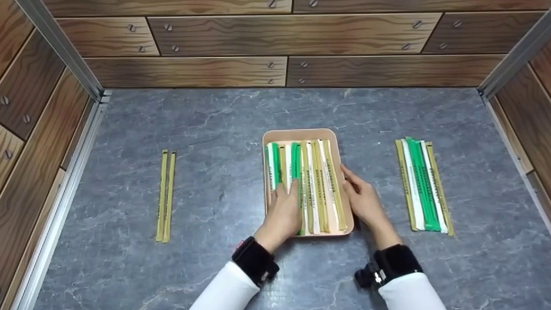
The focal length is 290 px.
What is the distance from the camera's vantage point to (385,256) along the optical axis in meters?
0.541

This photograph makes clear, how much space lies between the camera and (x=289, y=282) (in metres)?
0.606

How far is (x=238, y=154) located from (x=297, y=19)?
36.5 centimetres

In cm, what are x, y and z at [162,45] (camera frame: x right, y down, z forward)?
(-30.3, -29.3, 73.3)

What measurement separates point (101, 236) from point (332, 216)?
532mm

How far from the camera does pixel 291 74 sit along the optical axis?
0.841 metres

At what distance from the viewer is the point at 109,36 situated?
2.312 feet

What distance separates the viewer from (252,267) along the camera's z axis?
493 mm

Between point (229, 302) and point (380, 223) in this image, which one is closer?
point (229, 302)

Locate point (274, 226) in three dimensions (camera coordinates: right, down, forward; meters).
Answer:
(-0.003, 0.131, 0.532)

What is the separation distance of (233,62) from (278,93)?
15.8cm

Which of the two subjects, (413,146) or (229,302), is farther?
(413,146)

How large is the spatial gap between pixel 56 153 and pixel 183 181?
361 mm

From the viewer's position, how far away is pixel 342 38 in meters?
0.736

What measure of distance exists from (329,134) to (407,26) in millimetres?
322

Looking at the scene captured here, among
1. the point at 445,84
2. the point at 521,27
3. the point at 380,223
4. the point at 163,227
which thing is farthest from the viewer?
the point at 445,84

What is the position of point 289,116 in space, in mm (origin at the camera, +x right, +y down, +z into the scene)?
(39, -111, 812)

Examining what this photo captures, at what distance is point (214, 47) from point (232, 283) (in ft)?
1.885

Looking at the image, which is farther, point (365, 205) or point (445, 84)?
point (445, 84)

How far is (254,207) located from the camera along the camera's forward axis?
68.5cm

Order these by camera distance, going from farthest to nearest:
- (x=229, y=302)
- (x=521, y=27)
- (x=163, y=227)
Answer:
1. (x=521, y=27)
2. (x=163, y=227)
3. (x=229, y=302)

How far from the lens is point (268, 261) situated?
50.7 centimetres

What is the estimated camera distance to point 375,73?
2.778 ft
